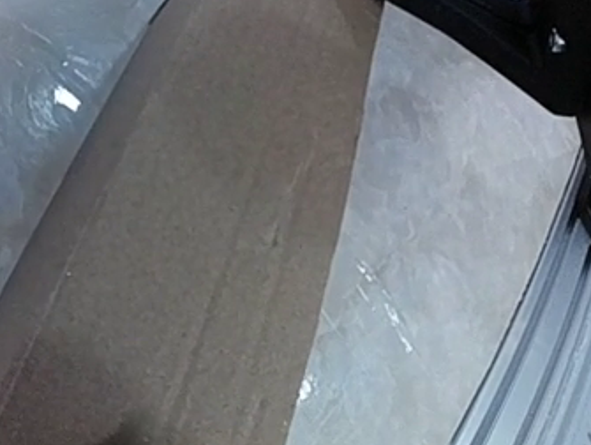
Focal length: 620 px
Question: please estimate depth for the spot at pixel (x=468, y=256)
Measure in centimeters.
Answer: 32.0 cm.

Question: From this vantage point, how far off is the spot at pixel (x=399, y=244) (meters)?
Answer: 0.289 m.

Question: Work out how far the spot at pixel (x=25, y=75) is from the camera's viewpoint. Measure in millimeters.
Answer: 200 mm.

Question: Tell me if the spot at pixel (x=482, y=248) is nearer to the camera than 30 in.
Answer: Yes.

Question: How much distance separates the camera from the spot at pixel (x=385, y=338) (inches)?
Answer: 10.6 in.

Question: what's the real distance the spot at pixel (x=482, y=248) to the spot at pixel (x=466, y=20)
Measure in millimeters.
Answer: 191 mm.

